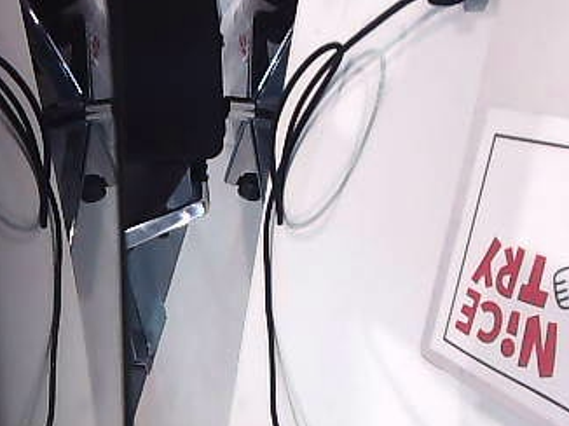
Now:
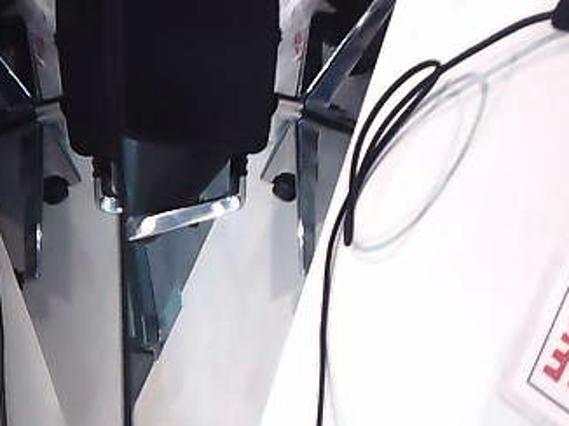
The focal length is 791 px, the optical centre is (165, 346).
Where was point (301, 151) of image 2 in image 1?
[258, 149]
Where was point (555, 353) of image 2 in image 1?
[463, 308]
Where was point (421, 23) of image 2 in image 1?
[322, 8]
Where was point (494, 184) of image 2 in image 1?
[401, 156]
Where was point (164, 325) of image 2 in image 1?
[152, 338]
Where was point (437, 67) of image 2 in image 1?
[337, 48]
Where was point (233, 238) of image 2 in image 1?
[206, 243]
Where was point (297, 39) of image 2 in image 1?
[242, 41]
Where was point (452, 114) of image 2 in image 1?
[359, 90]
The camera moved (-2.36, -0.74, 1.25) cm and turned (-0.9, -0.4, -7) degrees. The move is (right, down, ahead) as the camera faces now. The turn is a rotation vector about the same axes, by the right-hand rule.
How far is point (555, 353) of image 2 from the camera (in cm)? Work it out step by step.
Match in image 1: (463, 308)
Lens distortion: small
With the camera's turn undone = (463, 308) rotated by (0.9, 0.4, 7) degrees = (473, 333)
Parallax in x = 473 - 555 = -82 px
Pixels from centre = 473 - 165 = 308 px
Depth = (focal length * move right - pixels from centre * move ahead) / parallax = (791 * (-2.36) - 308 * 1.25) / (-82) = (-1866.76 - 385) / (-82) = -2251.76 / (-82) = 27.5 cm
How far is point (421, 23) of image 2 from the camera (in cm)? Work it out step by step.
Match in image 1: (322, 8)
Lens distortion: small
With the camera's turn undone = (322, 8) rotated by (0.9, 0.4, 7) degrees = (370, 15)
Parallax in x = 370 - 421 = -51 px
Pixels from centre = 370 - 165 = 205 px
Depth = (focal length * move right - pixels from centre * move ahead) / parallax = (791 * (-2.36) - 205 * 1.25) / (-51) = (-1866.76 - 256.25) / (-51) = -2123.01 / (-51) = 41.6 cm
